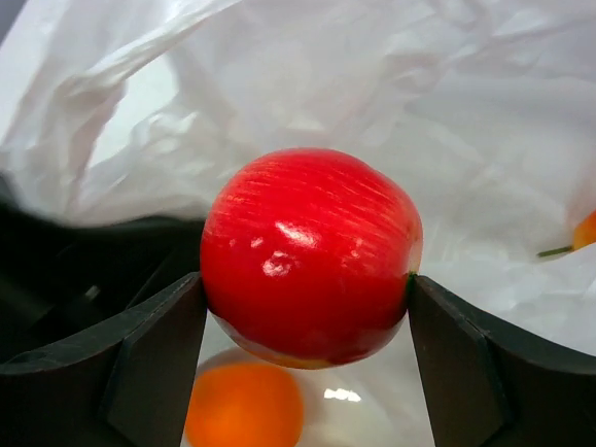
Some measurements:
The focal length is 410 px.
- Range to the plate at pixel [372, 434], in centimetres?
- Approximately 27 centimetres.
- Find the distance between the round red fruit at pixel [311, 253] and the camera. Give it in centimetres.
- 12 centimetres from the camera.
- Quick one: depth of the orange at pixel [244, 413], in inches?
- Approximately 9 inches.
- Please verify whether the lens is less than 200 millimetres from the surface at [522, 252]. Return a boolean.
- False
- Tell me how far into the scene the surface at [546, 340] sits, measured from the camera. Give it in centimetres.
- 8 centimetres.
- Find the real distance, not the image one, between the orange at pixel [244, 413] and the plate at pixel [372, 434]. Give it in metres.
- They're about 0.09 metres apart.
